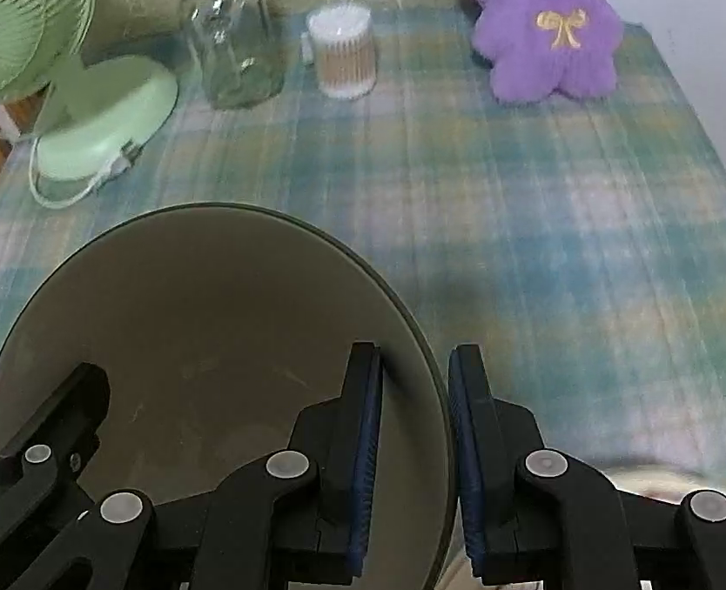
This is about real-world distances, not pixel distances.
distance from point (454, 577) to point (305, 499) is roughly 19.3 cm
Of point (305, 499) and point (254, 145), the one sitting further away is point (254, 145).
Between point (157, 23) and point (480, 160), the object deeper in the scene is point (157, 23).
